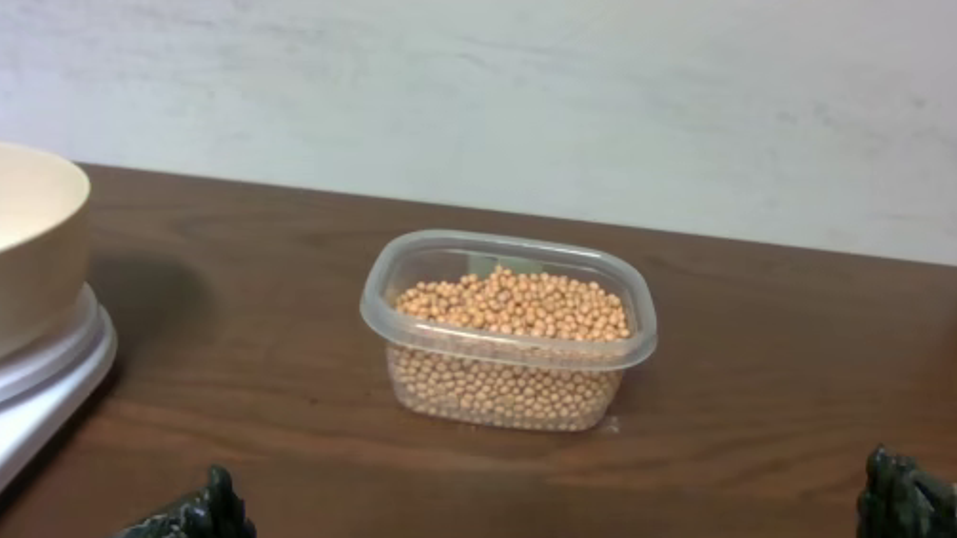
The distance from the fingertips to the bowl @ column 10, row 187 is 15.3 inches.
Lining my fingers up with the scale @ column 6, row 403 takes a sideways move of 9.7 inches to the left.
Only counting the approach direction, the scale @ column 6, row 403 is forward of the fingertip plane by 6.4 inches.
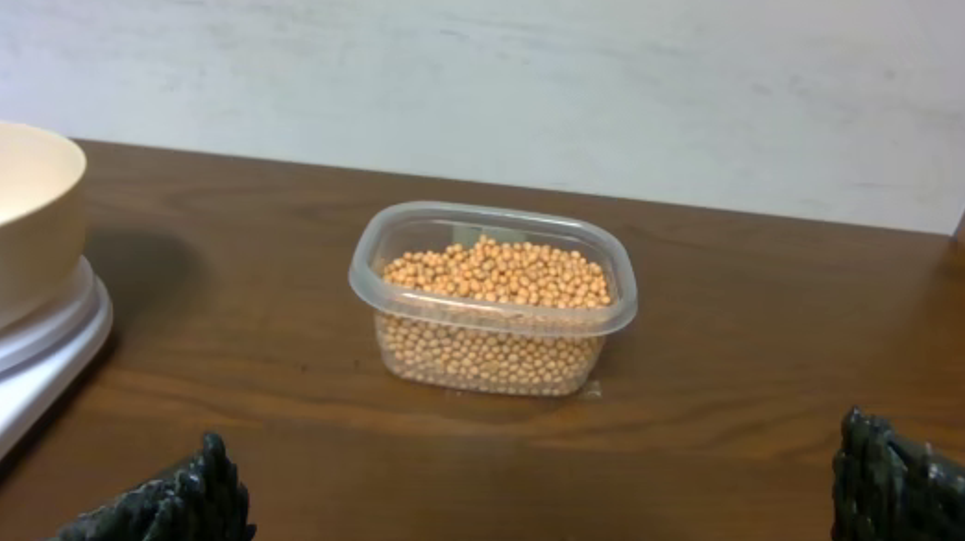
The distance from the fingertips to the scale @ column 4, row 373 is 12.1 inches.
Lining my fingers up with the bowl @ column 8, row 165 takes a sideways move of 11.5 inches to the left.
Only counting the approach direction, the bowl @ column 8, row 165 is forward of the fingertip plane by 10.0 inches.
